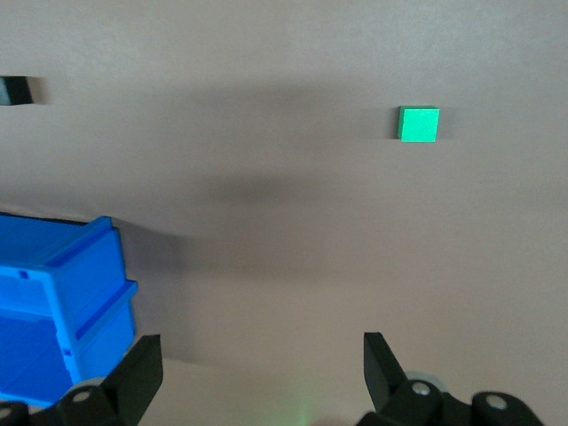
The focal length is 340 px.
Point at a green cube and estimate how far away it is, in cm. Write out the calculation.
Location: (419, 120)
Edges: (398, 124), (437, 124)
Apparent size = 437 - 398 = 39 px
Physical size: about 3.9 cm
Depth = focal length * physical size / apparent size = 340 * 3.9 / 39 = 34.0 cm
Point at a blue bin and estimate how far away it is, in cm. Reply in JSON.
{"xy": [66, 290], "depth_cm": 42.3}
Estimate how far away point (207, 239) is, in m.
0.510
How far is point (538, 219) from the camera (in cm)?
40.9
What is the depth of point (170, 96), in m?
0.432
